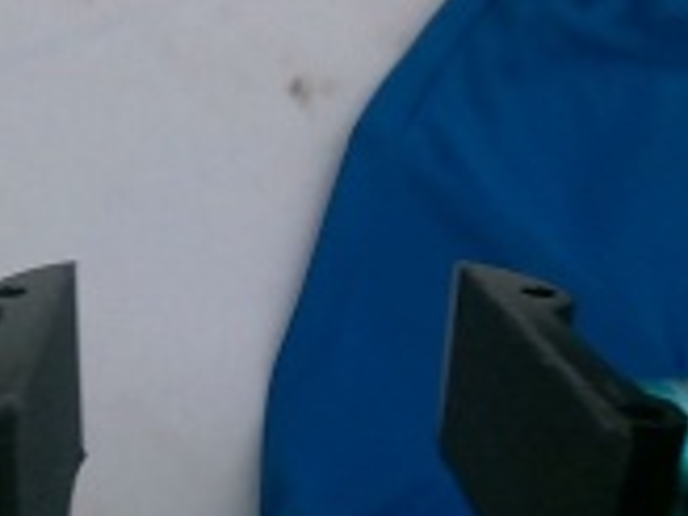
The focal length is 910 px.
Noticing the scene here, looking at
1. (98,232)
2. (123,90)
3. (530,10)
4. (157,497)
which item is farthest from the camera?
(530,10)

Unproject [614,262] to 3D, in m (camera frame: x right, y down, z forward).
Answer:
(0.060, 0.002, 0.222)

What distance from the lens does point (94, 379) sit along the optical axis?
0.522 feet

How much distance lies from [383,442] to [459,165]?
7.8cm

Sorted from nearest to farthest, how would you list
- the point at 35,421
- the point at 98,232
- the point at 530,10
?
the point at 35,421 < the point at 98,232 < the point at 530,10

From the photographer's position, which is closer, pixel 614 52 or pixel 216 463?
pixel 216 463

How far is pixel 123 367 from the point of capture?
0.535ft

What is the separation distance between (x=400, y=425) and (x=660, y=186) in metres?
0.11

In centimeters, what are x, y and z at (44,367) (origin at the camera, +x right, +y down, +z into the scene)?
(-2.9, 1.1, 8.5)

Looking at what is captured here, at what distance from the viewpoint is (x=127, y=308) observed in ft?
0.56

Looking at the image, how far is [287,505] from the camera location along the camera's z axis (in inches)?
6.19

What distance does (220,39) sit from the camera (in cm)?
23.3

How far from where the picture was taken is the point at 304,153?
0.22m

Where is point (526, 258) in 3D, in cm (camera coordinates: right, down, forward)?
(3.9, 0.0, 21.3)

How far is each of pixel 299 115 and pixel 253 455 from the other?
9.4 cm

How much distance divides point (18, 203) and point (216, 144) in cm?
5.0

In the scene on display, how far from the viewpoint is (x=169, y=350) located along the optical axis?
0.555 feet

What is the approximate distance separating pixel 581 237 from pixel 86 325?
0.387 ft

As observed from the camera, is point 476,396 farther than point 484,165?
No

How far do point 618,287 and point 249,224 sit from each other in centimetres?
8.4

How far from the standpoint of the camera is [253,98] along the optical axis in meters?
0.22

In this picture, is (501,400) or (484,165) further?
(484,165)

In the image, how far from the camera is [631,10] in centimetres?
30.0
